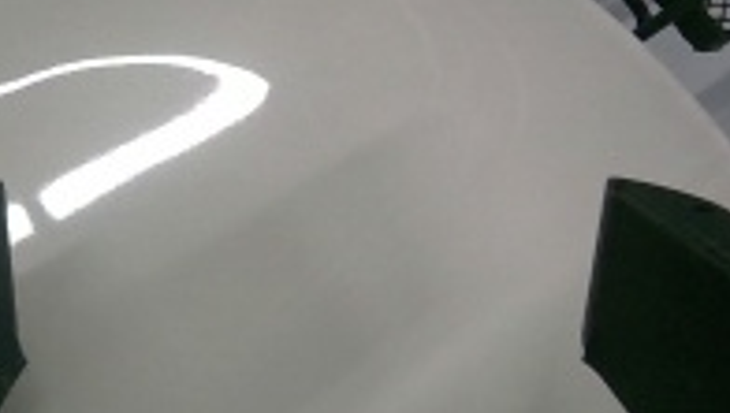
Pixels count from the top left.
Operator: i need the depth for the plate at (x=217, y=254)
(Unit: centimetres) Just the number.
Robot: 13.3
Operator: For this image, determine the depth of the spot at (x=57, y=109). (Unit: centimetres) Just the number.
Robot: 12.8
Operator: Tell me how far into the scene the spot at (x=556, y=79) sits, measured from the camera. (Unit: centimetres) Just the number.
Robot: 15.2
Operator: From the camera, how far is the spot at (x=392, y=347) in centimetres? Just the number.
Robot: 14.0
